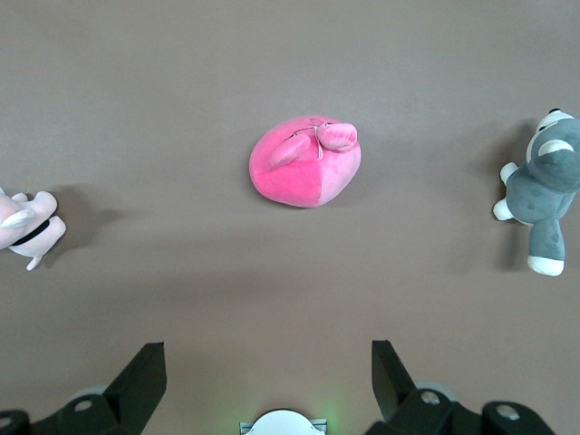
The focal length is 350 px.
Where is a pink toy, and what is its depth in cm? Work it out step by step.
Position in the image: (306, 162)
Edges: (249, 162), (360, 162)
Span in pixels = 360 − 249 = 111 px
Actual span ≈ 19.0 cm
Distance from the camera = focal length × actual span / span in pixels = 350 × 19.0 / 111 = 59.9 cm
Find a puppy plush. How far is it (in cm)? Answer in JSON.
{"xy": [25, 227], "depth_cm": 58.0}
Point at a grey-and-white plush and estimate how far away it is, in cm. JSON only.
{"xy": [545, 185], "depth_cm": 57.8}
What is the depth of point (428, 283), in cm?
70.2
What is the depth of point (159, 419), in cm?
73.3
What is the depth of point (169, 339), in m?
0.71
